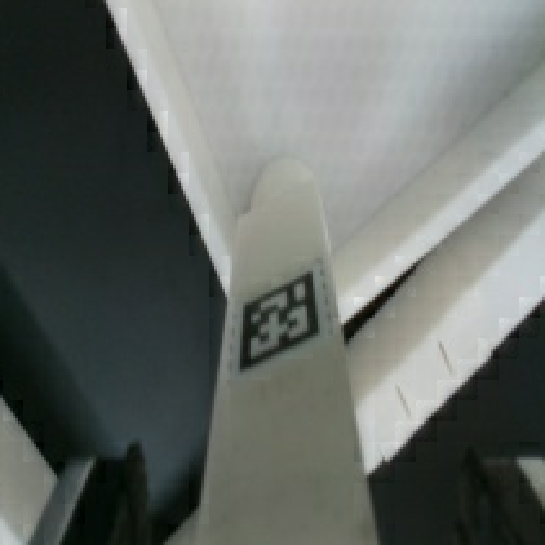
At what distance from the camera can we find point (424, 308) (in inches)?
6.95

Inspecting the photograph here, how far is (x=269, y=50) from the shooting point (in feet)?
0.55

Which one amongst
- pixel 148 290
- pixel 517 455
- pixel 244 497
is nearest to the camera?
pixel 244 497

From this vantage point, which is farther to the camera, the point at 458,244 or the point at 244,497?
the point at 458,244

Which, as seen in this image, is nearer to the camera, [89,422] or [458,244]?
[458,244]

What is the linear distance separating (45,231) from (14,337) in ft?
0.13

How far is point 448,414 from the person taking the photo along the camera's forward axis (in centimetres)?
21.2

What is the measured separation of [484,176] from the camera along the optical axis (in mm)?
149

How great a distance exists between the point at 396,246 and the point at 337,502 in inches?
4.03

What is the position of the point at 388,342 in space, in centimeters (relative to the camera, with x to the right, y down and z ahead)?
(5.2, 1.8, 18.3)

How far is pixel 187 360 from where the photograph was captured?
0.20 metres

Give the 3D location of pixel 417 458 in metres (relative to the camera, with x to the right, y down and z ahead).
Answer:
(0.078, 0.056, 0.219)

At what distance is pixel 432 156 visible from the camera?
174 mm

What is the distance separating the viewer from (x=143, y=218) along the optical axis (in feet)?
0.61

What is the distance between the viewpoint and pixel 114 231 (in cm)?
18.8

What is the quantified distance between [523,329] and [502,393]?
2.2cm

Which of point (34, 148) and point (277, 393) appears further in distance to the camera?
point (34, 148)

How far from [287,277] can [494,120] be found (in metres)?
0.10

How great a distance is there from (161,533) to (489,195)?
0.630 ft

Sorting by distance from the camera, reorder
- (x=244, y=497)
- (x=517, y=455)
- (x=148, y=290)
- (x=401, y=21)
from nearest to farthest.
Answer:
(x=244, y=497) < (x=401, y=21) < (x=148, y=290) < (x=517, y=455)

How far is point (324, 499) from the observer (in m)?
0.07

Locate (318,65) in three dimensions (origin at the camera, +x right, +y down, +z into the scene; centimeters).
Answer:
(1.9, -4.8, 16.8)

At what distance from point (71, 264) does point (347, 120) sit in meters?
0.13
